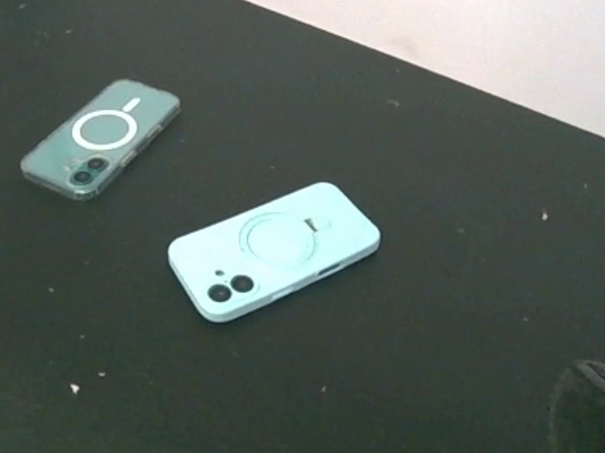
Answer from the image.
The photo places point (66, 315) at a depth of 40.7 cm.
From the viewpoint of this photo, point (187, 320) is 41.6 cm away.
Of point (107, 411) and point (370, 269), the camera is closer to point (107, 411).
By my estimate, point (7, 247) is 43.9 cm from the camera.
